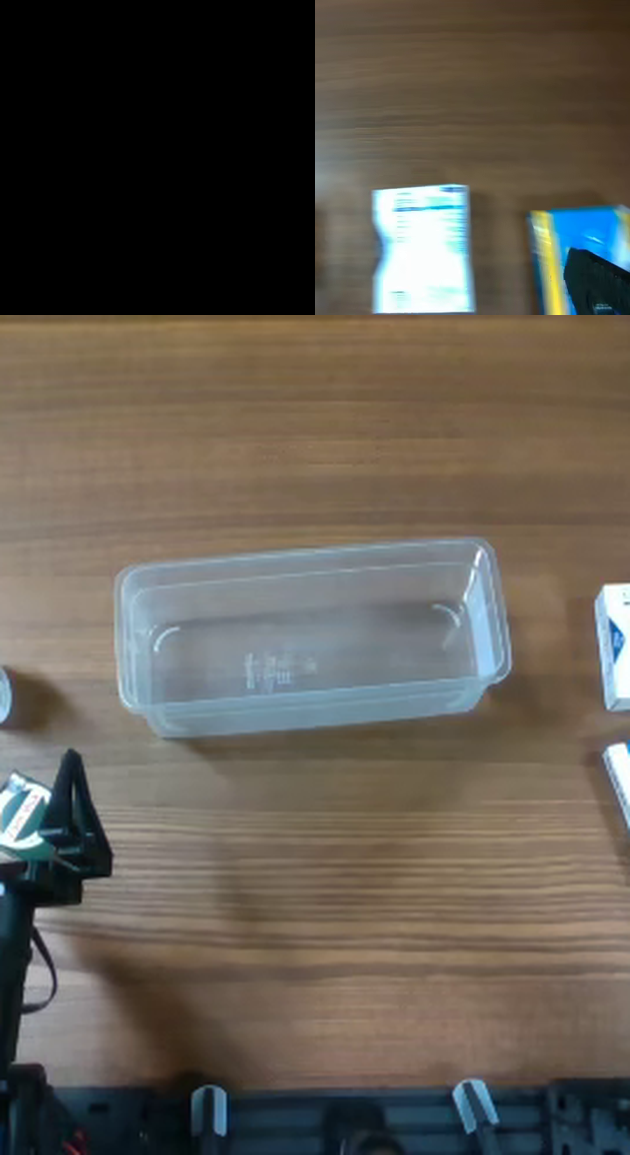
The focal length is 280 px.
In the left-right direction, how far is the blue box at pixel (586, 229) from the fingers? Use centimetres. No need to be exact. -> 13 centimetres right
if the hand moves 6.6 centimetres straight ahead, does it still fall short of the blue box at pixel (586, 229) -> yes
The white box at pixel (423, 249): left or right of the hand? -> left
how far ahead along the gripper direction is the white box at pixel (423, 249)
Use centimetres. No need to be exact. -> 12 centimetres
